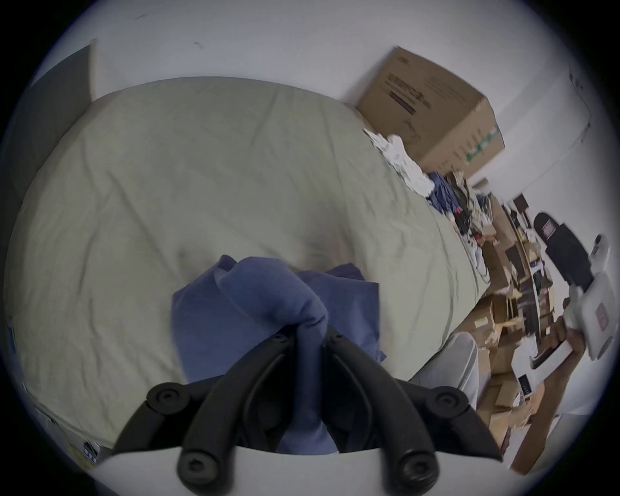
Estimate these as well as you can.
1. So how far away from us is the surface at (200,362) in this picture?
15.9cm
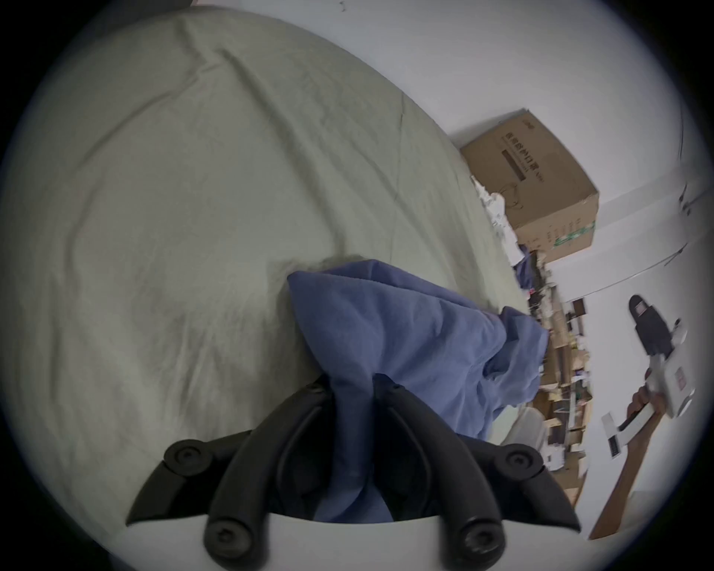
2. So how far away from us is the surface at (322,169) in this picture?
15.6cm
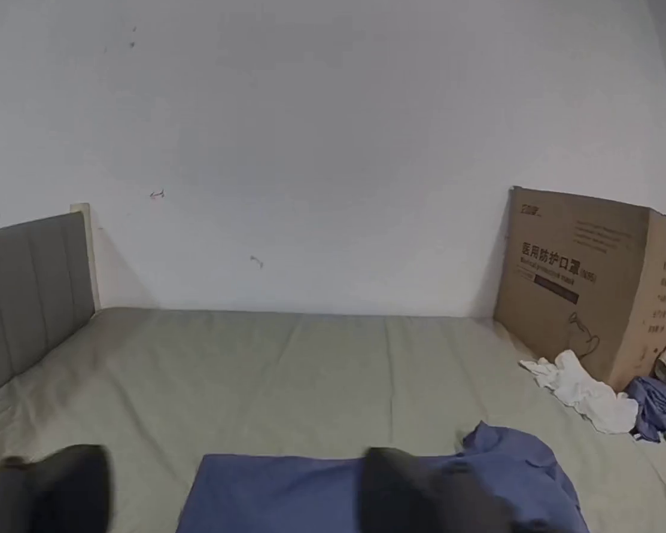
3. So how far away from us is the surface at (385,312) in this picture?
122.9cm
